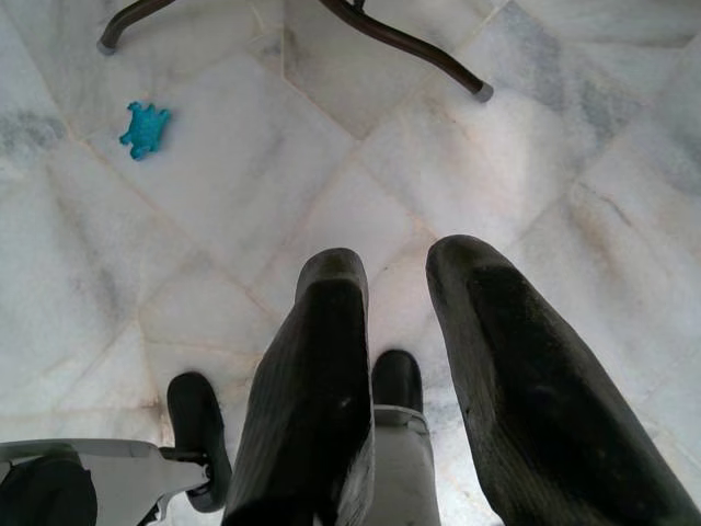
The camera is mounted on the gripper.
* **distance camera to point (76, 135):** 28.0 in
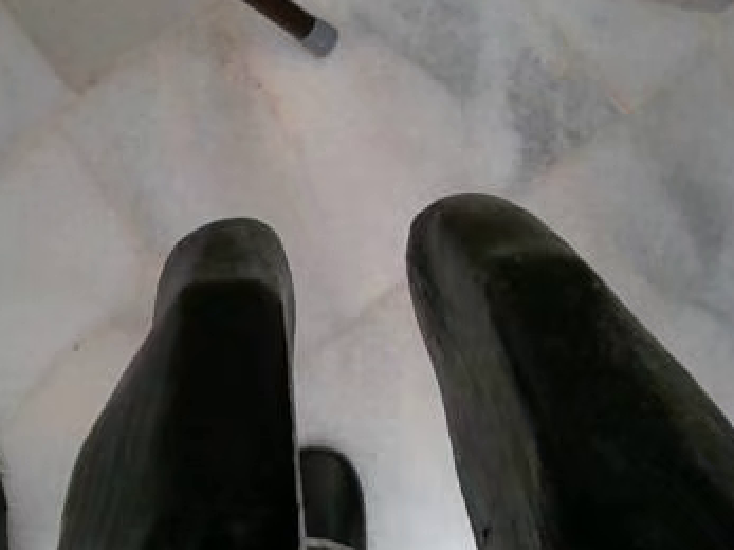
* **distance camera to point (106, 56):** 25.8 in
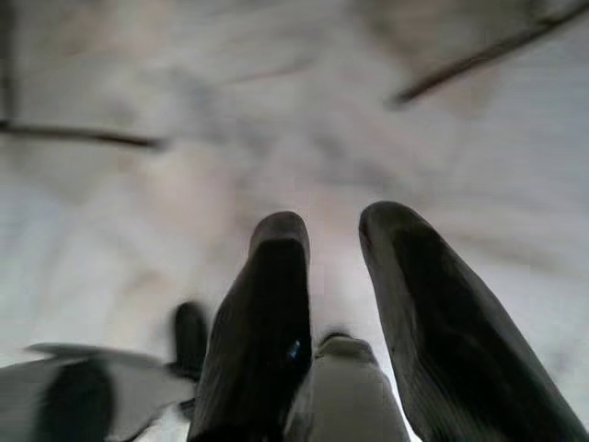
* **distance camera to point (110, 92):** 29.2 in
